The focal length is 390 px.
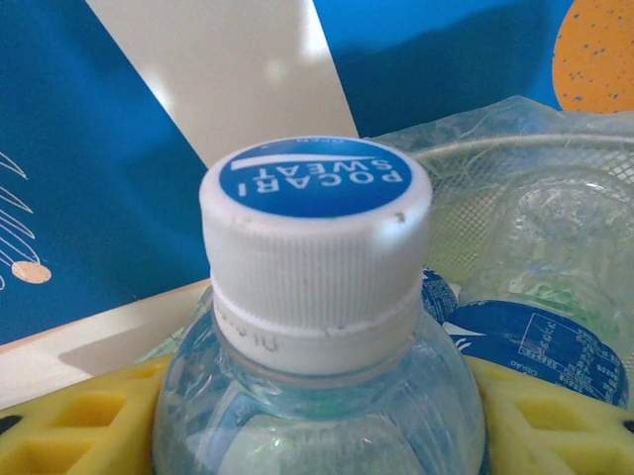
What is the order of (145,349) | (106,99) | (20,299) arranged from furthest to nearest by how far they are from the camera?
1. (145,349)
2. (20,299)
3. (106,99)

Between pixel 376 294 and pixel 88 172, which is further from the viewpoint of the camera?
pixel 88 172

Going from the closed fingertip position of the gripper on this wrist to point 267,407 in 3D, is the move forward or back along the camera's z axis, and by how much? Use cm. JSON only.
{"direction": "back", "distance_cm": 3.1}

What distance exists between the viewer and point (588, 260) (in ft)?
0.623

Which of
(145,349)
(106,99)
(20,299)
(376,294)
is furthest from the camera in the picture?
(145,349)

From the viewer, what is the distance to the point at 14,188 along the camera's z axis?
0.312 m

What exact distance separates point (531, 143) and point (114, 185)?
0.301 m

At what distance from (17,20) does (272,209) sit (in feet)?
0.888

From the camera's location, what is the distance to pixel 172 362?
7.7 cm

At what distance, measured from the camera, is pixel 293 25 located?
0.795 feet

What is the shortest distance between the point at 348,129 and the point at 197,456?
0.271m

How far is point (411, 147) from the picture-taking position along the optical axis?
0.194 meters

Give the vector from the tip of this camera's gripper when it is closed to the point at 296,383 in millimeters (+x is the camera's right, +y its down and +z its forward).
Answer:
(-4, -10, -32)

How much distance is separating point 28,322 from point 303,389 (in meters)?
0.512

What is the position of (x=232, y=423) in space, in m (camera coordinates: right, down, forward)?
(-0.013, 0.030, 0.063)

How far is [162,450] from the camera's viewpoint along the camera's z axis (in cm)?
6.7

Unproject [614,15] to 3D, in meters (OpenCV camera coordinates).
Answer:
(0.197, -0.146, 0.254)

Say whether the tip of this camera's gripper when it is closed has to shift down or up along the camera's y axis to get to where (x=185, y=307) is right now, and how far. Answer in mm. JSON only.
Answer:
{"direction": "down", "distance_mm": 48}

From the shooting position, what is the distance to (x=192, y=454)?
62mm

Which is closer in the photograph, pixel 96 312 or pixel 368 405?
pixel 368 405

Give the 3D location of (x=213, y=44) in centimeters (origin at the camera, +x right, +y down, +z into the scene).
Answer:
(-6.5, -12.3, 24.6)

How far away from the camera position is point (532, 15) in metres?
0.250

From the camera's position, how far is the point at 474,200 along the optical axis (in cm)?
20.1

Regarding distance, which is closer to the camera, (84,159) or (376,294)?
(376,294)

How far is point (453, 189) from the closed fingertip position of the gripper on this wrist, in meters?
0.139

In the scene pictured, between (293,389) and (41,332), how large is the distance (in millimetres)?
528

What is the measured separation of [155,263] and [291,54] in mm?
249
